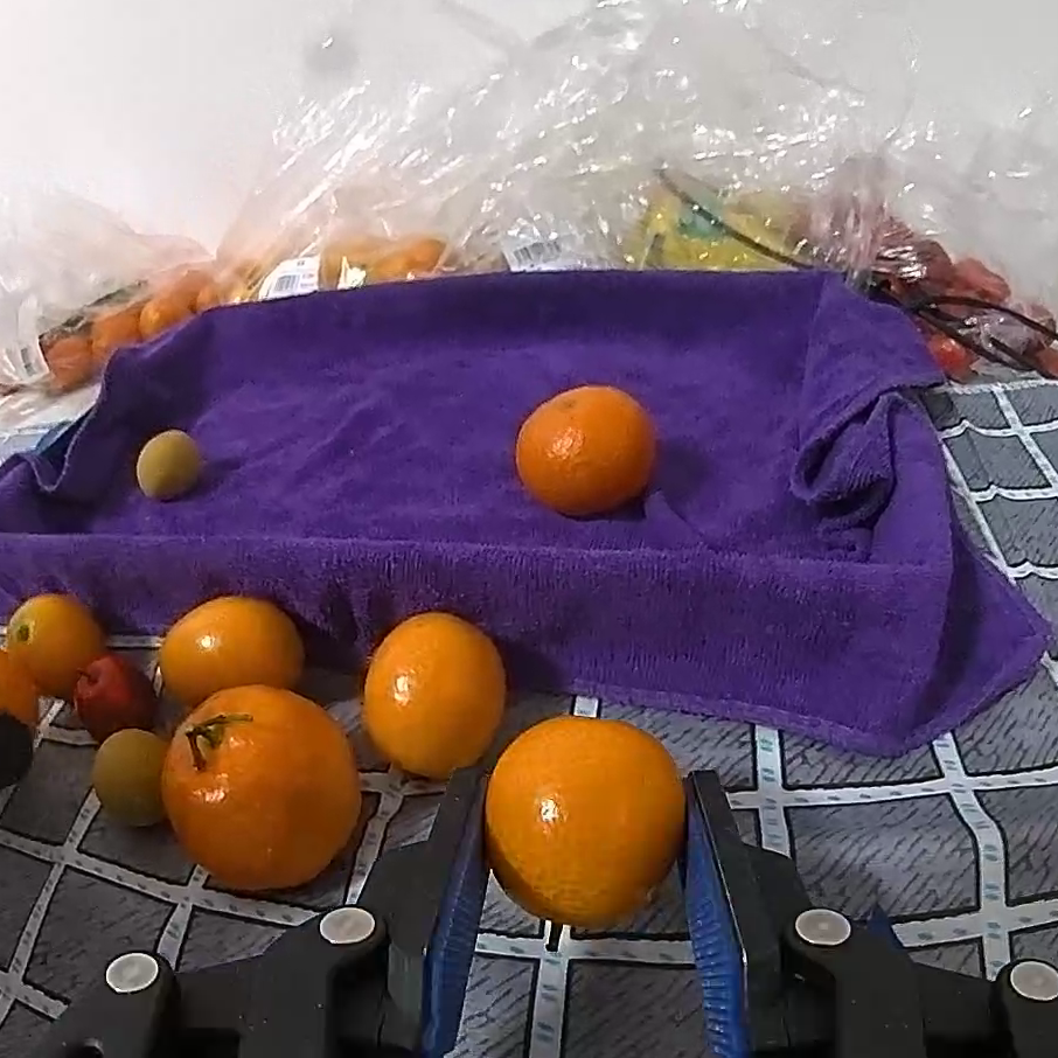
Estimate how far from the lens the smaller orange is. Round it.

0.10 metres

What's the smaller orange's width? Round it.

0.03 metres

